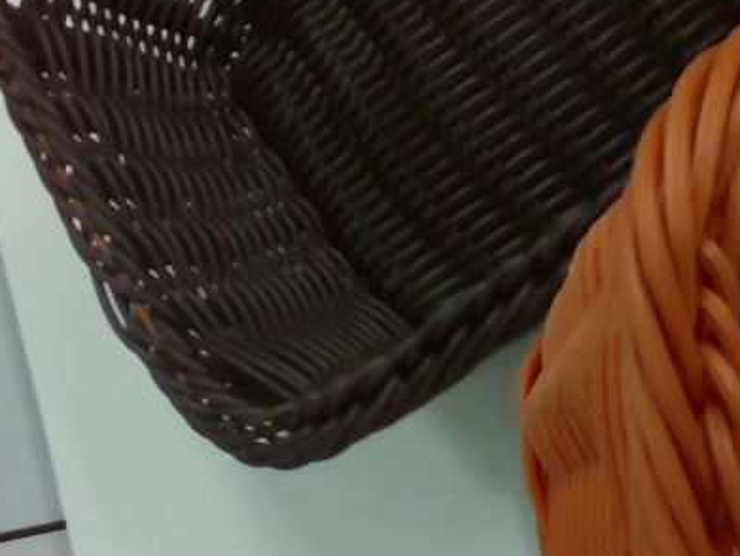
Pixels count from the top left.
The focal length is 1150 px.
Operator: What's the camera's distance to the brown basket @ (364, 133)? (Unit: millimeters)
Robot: Roughly 391 millimeters
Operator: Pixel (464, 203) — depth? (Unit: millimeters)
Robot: Roughly 370 millimeters
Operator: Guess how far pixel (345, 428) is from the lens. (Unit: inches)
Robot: Roughly 11.3 inches
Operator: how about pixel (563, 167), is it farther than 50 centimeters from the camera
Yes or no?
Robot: No
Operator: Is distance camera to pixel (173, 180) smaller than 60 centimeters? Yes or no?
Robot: Yes
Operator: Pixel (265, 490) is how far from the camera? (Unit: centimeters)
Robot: Roughly 42.5 centimeters
